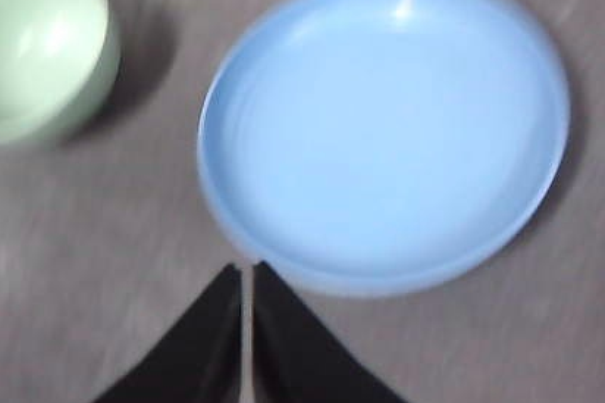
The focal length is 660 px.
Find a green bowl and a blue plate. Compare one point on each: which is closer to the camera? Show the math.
Green bowl: at (27, 55), depth ≈ 50.6 cm
Blue plate: at (385, 128), depth ≈ 38.5 cm
Depths: 38.5 < 50.6
Answer: blue plate
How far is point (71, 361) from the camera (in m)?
0.39
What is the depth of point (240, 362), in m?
0.11
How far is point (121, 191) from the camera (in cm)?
42.9
